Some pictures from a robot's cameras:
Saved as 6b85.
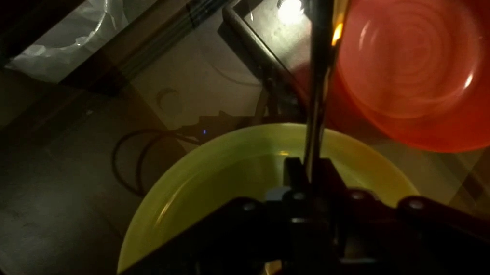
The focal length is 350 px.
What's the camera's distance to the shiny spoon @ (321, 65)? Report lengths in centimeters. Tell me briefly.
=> Looks like 12.4cm.
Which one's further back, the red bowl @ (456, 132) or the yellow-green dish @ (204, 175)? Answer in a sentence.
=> The yellow-green dish sits farther back.
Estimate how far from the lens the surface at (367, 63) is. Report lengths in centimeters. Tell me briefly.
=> About 21.3cm from the camera.
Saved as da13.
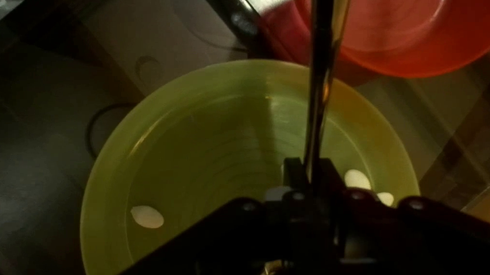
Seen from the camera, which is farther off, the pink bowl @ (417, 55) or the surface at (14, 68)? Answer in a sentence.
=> I think the surface at (14, 68).
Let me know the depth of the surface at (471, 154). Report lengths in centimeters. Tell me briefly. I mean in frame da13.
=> Approximately 31.0cm.
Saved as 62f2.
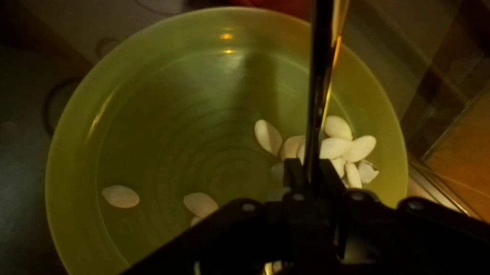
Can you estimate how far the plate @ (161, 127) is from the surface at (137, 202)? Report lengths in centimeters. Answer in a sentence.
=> The distance is about 4.6cm.
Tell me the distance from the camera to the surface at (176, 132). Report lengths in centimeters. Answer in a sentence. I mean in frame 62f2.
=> Its depth is about 21.2cm.
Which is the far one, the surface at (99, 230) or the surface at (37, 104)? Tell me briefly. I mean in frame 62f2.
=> The surface at (37, 104), I'd say.
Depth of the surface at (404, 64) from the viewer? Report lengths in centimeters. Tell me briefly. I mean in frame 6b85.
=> Estimated at 21.3cm.
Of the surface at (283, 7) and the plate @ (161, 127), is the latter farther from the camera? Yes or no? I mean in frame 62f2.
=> no
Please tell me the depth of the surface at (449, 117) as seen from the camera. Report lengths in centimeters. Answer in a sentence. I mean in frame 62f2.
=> It's about 30.9cm away.
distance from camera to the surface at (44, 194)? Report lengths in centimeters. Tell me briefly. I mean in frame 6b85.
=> Roughly 28.9cm from the viewpoint.
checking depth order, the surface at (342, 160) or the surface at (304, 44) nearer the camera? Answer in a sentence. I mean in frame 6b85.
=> The nearer one is the surface at (342, 160).
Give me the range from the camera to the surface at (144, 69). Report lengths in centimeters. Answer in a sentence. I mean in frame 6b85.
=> The depth is 29.6cm.
